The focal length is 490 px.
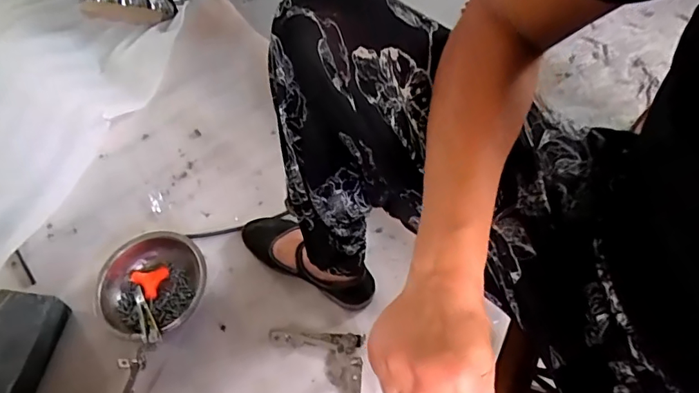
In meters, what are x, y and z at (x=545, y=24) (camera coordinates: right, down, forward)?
(0.140, -0.123, 0.369)

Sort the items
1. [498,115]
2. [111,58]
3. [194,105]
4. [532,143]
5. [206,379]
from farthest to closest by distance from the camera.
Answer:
[111,58] → [194,105] → [206,379] → [532,143] → [498,115]

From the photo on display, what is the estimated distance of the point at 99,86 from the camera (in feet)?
3.495

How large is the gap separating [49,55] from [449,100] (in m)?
1.043

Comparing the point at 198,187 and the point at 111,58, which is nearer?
the point at 198,187

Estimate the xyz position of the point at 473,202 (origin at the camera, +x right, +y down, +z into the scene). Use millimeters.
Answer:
(93, 5, 385)

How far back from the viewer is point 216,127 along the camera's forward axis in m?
1.034

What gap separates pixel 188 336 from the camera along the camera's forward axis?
769 mm

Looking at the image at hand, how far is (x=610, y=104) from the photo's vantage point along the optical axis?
3.683 ft

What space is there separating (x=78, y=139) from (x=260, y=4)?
0.624 m

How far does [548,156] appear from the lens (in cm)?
45.3

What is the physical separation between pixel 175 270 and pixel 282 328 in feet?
0.716

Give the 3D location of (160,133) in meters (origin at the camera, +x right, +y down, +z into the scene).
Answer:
(-0.407, -0.135, 1.034)

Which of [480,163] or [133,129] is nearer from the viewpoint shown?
[480,163]

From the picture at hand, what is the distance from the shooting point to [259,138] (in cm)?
101.0

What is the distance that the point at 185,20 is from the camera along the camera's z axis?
1.175m

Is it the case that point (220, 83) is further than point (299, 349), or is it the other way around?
point (220, 83)

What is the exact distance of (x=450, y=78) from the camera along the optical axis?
405 mm

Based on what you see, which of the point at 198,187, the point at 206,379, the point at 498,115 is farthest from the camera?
the point at 198,187

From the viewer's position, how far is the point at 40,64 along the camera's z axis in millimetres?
1039

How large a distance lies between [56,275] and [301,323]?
0.452 meters

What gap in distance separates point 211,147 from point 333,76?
64.5cm

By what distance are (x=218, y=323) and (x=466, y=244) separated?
53.7cm
